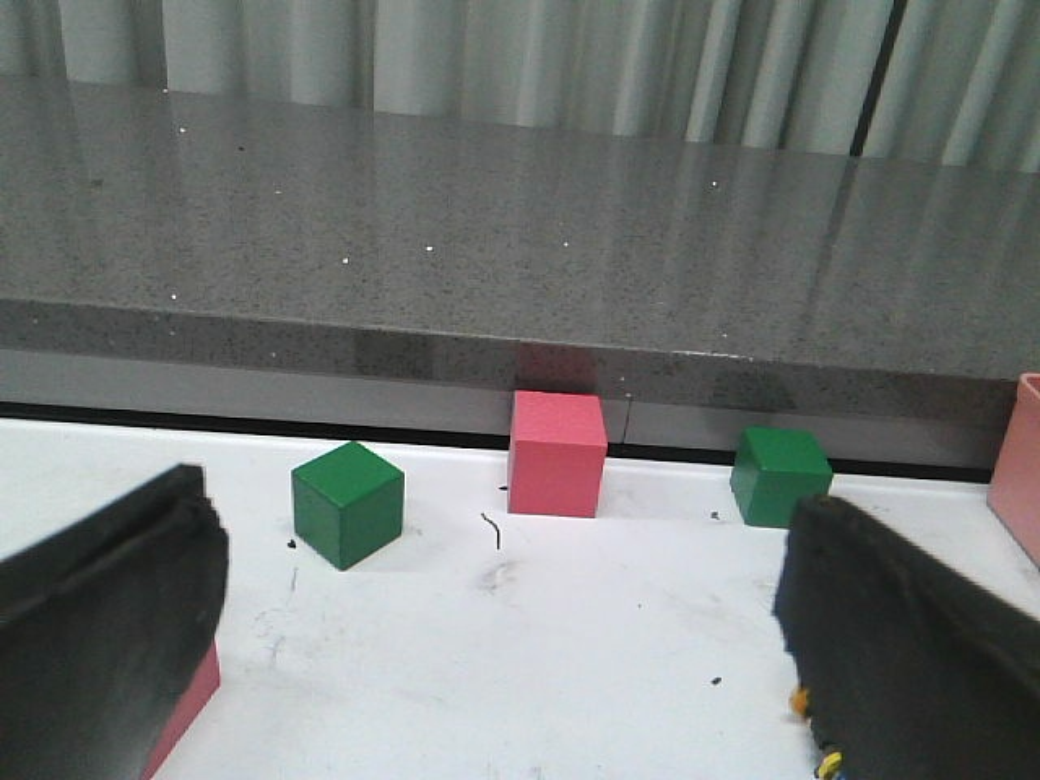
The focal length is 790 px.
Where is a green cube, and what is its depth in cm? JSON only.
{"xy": [348, 494], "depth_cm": 45.5}
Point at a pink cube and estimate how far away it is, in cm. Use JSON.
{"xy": [558, 437], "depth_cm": 50.3}
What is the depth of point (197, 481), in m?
0.092
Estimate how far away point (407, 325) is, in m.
0.546
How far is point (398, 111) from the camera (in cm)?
107.9
